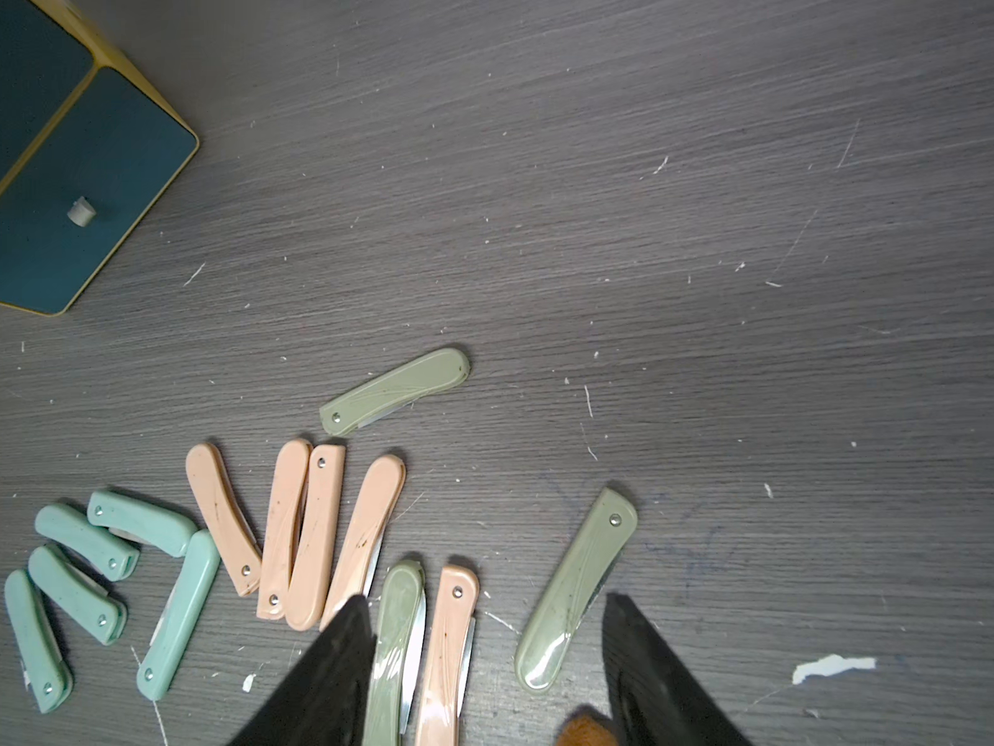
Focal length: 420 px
which direction should the robot hand go, and how much, to face the top drawer located at (19, 81) straight on
I need it in cm.
Answer:
29.0 left, 12.4 up
Along the gripper's forward direction, how far do the fingertips have left to the top drawer located at (19, 81)? I need it in cm.
Answer:
23.1
